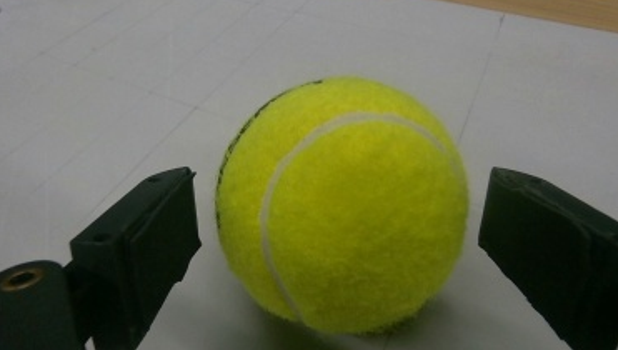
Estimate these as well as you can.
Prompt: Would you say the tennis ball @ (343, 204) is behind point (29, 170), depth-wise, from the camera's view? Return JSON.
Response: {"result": false}

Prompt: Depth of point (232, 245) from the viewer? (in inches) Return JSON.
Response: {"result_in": 3.2}

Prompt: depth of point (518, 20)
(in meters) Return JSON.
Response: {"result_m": 0.214}

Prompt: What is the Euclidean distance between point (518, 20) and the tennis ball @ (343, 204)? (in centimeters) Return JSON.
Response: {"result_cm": 21.1}

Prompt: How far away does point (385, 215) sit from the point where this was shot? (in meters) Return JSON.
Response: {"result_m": 0.069}

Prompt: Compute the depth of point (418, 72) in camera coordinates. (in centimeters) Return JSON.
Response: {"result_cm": 18.9}

